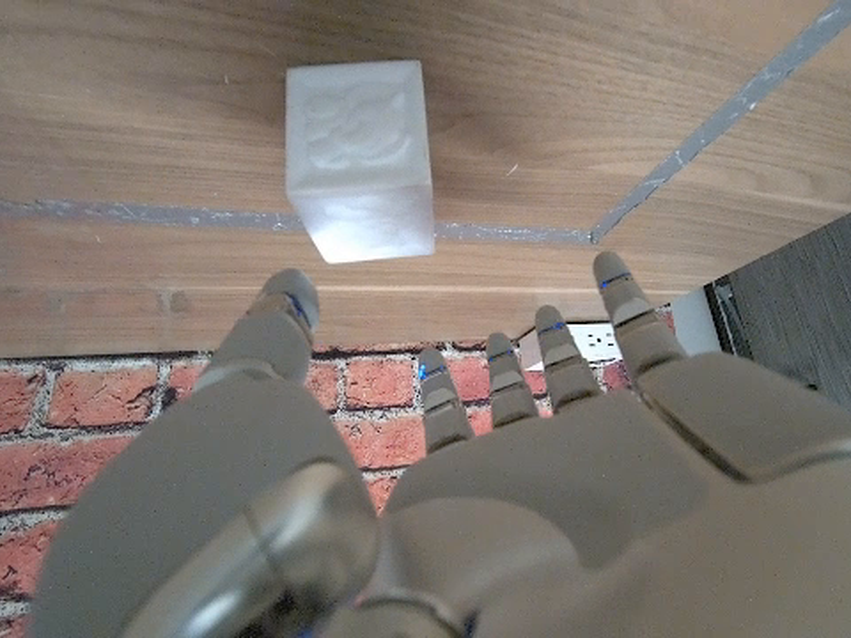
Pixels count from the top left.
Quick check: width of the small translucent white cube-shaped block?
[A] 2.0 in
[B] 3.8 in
A
